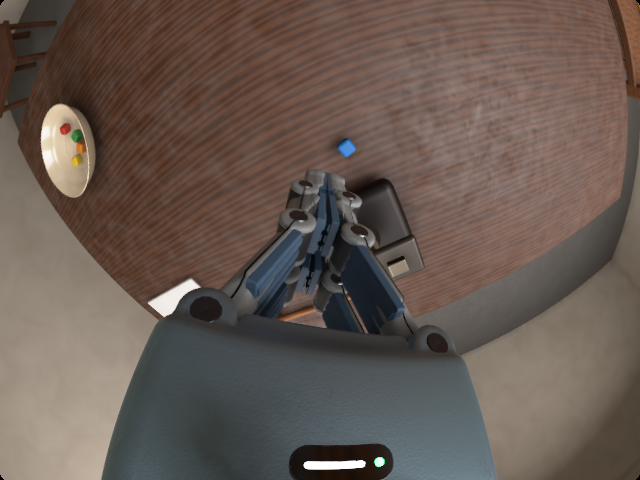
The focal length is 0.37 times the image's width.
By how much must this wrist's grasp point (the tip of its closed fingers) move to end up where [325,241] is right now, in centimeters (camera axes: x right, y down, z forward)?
(0.5, 1.6, -4.3)

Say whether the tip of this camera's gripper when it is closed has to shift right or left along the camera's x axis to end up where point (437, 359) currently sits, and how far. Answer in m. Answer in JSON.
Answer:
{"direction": "right", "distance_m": 0.033}

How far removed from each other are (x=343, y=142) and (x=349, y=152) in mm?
20

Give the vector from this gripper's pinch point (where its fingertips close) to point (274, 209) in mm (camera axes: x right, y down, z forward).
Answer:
(-88, -46, 321)

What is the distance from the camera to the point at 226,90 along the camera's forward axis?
0.332m

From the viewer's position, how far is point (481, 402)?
188.4 cm

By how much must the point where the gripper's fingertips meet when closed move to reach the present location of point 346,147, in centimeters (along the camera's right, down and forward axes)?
(4.6, -13.8, 22.6)

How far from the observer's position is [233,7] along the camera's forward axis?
0.241m

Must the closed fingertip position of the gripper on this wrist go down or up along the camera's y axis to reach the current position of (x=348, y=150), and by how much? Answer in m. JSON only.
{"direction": "up", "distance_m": 0.134}

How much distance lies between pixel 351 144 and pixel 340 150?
0.021m

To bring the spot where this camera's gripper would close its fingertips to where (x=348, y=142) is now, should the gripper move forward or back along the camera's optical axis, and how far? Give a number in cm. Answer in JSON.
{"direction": "forward", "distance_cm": 22.2}

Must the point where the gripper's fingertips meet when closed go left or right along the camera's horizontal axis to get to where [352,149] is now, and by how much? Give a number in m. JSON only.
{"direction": "right", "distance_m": 0.056}

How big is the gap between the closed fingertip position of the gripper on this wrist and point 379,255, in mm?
230

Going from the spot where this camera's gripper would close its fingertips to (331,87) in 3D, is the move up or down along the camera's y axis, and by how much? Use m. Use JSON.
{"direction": "up", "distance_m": 0.234}

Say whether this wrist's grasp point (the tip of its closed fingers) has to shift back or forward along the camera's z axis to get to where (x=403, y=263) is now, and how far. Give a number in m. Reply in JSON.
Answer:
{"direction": "forward", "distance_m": 0.203}

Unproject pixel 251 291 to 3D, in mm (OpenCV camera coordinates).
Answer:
(-19, 14, 63)

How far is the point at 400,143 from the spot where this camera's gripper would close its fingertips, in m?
0.324

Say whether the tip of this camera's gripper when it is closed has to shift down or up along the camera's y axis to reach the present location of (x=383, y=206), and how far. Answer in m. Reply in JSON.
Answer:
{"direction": "up", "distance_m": 0.045}

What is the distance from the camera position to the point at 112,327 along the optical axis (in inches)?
55.94

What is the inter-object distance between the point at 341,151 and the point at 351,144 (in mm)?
21
